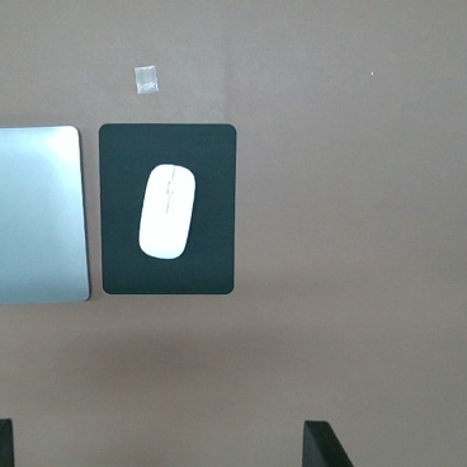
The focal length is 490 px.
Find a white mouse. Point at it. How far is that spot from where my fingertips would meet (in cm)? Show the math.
Where the fingertips would meet: at (159, 432), depth ≈ 16.4 cm
White mouse: at (170, 183), depth ≈ 58.8 cm
Forward = object depth - fingertip depth = 58.8 - 16.4 = 42.4 cm
Right of the fingertips ≈ -1.3 cm
Down from the fingertips ≈ -13.8 cm
Distance = sqrt(forward^2 + right^2 + down^2) = sqrt(42.4^2 + (-1.3)^2 + (-13.8)^2) = 44.6 cm
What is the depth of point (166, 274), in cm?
61.1
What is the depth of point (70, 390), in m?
0.636
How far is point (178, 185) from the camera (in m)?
0.588
